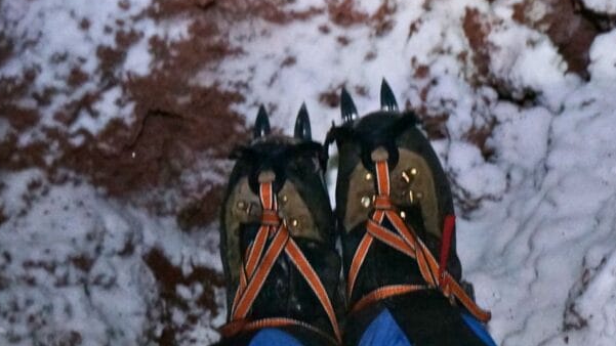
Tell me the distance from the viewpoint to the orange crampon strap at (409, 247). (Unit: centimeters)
roughly 91.0 centimetres
